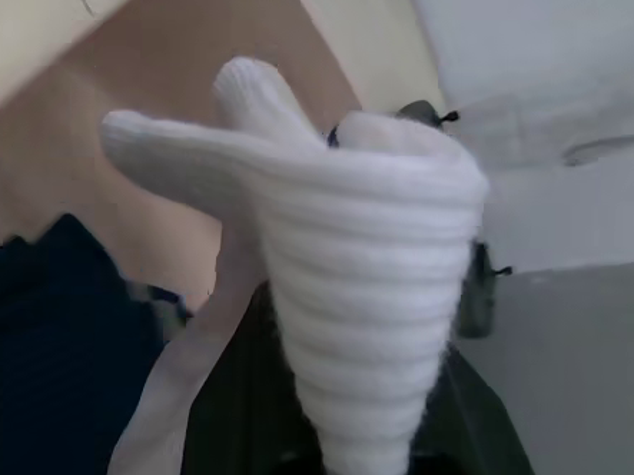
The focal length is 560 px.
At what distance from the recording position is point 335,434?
5.7cm

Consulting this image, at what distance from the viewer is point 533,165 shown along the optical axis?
54.9cm

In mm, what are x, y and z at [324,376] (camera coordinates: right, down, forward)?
(1, 14, 57)

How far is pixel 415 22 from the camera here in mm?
578

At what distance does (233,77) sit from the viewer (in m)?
0.070

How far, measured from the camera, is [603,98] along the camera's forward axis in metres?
0.498

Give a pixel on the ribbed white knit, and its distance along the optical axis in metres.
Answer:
(357, 271), 0.055 metres

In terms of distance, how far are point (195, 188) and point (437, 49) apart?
581mm

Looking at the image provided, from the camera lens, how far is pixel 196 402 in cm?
6.3

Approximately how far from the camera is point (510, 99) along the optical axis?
0.584 m

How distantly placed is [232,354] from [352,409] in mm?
18

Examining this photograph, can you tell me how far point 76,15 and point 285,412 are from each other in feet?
0.690

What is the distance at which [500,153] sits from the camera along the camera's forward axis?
54.9 cm

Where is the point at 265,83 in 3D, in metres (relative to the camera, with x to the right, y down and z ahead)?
(-0.007, -0.019, 0.070)

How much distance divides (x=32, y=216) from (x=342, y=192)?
0.494 ft
